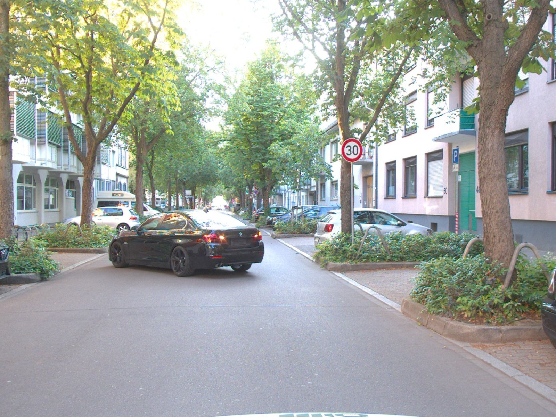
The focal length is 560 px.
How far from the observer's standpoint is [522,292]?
6858 millimetres

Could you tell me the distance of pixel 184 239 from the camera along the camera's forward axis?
1246 cm

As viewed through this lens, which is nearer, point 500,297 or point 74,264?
point 500,297

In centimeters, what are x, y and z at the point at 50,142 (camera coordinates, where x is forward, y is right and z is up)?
(3079, -1231, 341)

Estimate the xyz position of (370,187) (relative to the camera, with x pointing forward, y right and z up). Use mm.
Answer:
(36897, 6088, 1306)

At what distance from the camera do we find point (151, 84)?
749 inches

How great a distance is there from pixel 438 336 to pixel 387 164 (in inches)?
1014

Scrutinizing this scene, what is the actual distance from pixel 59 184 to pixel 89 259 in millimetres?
22790

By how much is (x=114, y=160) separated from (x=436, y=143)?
40440 mm

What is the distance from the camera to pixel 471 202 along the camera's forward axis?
851 inches

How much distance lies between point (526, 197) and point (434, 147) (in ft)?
25.6

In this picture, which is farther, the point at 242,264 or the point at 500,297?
the point at 242,264

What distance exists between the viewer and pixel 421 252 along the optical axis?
14619 mm

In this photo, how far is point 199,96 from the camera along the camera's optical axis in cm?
3359

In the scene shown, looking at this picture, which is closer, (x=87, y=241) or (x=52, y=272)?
(x=52, y=272)

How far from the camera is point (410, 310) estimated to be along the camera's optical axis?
26.8 feet

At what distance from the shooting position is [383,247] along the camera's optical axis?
1464cm

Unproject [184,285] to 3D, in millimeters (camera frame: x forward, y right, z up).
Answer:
(11092, -1843, -1443)

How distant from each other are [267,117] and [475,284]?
3258cm

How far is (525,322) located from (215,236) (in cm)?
695

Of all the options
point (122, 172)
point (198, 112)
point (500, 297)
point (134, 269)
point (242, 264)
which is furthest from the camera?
point (122, 172)

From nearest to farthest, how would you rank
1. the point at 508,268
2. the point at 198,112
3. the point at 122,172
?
the point at 508,268, the point at 198,112, the point at 122,172

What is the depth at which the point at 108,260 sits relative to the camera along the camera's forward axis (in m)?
16.9
